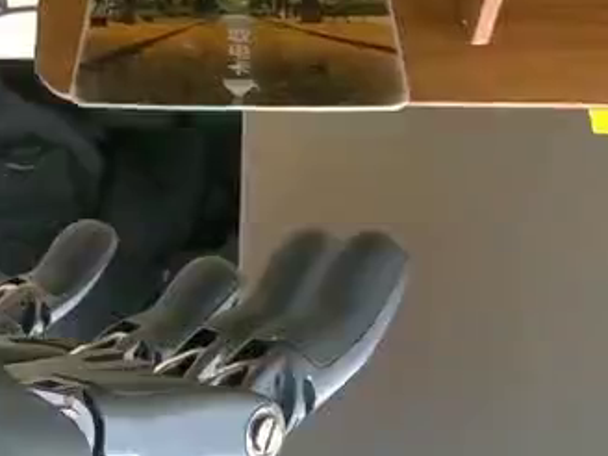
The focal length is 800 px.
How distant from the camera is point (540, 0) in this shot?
0.174 metres

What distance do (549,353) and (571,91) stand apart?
0.471ft

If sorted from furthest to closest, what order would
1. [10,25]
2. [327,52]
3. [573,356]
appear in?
[10,25]
[573,356]
[327,52]

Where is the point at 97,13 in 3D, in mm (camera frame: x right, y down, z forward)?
(-35, -36, 131)

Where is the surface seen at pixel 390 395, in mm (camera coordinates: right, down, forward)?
(28, 56, 282)

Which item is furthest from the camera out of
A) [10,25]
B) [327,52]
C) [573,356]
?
[10,25]

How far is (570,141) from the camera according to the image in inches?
12.81

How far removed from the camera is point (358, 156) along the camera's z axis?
12.54 inches

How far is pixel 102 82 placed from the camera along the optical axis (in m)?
0.123

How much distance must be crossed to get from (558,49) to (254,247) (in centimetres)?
15.4

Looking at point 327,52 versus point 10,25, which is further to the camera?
point 10,25

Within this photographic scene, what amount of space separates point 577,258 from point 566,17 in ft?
0.493

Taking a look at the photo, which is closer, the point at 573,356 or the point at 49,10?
the point at 49,10

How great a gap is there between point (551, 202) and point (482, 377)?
7.4cm

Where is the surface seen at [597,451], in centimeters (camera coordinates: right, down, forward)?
(9.5, 7.2, 28.0)

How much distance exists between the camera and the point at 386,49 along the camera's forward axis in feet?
0.433

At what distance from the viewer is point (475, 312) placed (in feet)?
0.971

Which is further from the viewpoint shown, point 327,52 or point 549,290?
point 549,290

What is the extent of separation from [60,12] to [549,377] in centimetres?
20.9

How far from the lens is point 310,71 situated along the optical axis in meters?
0.128

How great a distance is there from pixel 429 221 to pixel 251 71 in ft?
0.627

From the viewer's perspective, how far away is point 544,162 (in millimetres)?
321

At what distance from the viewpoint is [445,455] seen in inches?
10.86
